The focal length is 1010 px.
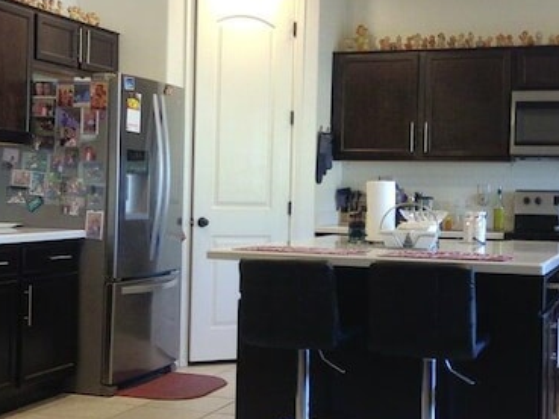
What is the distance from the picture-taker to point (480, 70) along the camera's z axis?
22.5 feet

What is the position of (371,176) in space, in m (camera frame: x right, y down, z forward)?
(0.68, -0.25, 7.48)

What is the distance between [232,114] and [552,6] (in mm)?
2364

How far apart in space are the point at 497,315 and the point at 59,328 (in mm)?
2466

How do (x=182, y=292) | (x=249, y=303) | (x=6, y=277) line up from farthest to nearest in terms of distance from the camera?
(x=182, y=292)
(x=6, y=277)
(x=249, y=303)

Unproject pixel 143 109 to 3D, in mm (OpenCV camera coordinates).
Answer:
(-768, -564, 5657)

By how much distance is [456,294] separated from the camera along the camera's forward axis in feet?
11.7

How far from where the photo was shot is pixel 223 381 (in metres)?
5.95

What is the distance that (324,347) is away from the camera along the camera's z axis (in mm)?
3724

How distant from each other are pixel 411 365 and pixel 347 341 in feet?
1.17

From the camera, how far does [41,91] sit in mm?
5537

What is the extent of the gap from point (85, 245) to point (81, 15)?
5.10ft

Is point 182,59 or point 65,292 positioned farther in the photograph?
point 182,59

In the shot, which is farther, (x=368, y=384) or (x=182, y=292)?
(x=182, y=292)

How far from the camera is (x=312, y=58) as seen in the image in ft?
22.2

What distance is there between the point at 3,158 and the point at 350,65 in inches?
104

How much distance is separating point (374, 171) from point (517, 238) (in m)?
1.18

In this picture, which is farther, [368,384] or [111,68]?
[111,68]

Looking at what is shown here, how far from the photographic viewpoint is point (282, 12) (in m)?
6.71

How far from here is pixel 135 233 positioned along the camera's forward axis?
18.5 feet

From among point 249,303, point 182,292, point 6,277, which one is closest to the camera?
point 249,303

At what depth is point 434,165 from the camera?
7.28 meters

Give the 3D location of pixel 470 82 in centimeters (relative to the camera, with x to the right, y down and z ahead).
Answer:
(128, -86, 689)
